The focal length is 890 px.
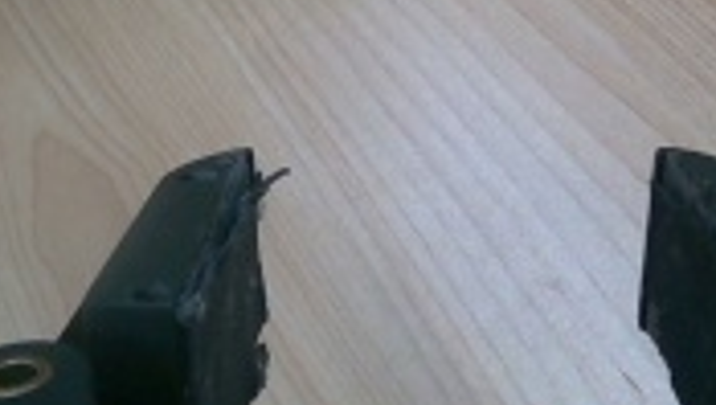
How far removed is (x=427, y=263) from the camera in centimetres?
19.5

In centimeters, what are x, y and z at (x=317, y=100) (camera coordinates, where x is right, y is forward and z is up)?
(-1.0, 21.8, 2.5)

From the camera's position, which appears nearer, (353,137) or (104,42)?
(353,137)

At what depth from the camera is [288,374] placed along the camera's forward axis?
18.8cm

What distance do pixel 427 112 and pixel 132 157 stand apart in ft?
0.238

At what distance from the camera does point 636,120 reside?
203mm

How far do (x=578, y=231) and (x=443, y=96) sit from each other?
0.047 meters

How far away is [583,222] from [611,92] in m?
0.035

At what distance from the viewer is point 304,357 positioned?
189mm

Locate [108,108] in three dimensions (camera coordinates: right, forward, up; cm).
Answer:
(-6.3, 22.6, 2.4)

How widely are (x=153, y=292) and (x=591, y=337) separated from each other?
0.127 m

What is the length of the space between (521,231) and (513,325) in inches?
0.85

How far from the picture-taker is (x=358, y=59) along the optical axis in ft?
0.727

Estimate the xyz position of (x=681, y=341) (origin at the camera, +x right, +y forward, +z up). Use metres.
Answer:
(0.035, 0.095, -0.015)

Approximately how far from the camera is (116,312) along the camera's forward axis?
7.3 centimetres

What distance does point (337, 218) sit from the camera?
20.3cm

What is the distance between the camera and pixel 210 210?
0.291 ft

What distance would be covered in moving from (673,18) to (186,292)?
6.86 inches

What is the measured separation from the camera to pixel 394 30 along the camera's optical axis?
224 mm
